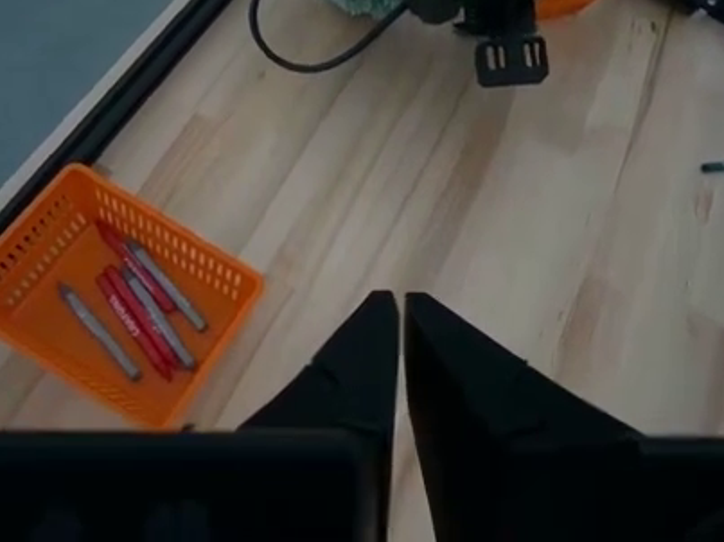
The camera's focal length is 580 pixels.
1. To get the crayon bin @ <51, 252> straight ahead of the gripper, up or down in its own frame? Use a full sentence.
For pointing at the crayon bin @ <51, 252>, the required vertical shift in the gripper's frame is down.
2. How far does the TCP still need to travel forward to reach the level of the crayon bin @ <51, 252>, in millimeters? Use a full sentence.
The forward distance from the fingertips along the gripper's axis to the crayon bin @ <51, 252> is 270 mm.
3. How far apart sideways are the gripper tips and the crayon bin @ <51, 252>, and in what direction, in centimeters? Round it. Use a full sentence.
To be in line with the crayon bin @ <51, 252>, the fingertips should slide 22 cm to the left.
